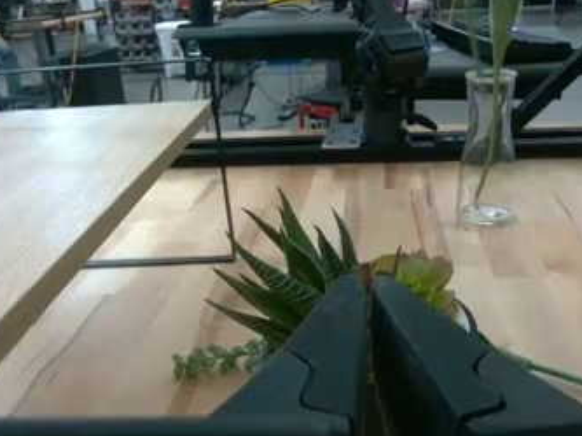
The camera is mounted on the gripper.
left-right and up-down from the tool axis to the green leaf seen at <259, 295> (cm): 4.1 to the left / 9.5 down
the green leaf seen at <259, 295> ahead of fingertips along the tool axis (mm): 171
